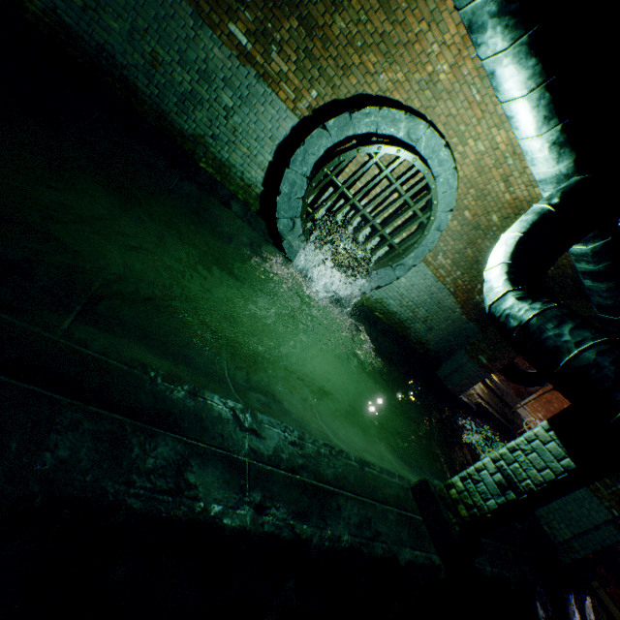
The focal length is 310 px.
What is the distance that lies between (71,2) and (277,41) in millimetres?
2636

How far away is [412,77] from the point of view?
4.68 m

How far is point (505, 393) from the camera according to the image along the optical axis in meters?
19.7

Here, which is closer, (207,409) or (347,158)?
(207,409)

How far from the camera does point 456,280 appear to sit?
24.8 feet

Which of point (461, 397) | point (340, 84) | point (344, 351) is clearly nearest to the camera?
point (340, 84)

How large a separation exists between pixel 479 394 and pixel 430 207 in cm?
1435

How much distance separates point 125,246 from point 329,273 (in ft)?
13.0

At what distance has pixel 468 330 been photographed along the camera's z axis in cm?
869

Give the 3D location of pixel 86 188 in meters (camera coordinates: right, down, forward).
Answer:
(-2.63, -1.43, 3.66)

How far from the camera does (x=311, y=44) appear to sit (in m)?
4.52

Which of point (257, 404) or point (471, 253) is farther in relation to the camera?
point (471, 253)

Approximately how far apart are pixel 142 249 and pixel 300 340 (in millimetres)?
2659

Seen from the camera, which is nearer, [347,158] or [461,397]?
[347,158]

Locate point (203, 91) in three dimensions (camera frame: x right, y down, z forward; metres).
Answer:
(-1.61, -3.31, 4.70)

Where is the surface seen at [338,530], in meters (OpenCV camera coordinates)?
(0.20, 1.54, 2.16)

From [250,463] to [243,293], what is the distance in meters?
3.14

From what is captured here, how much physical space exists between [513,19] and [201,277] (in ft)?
13.6

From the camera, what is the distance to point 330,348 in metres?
5.94

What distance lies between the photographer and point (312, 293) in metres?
6.48

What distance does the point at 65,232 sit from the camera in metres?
2.90

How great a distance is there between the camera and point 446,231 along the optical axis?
667 cm

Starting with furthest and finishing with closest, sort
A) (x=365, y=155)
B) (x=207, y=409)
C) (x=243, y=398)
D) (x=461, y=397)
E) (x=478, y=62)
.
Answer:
(x=461, y=397) → (x=365, y=155) → (x=478, y=62) → (x=243, y=398) → (x=207, y=409)
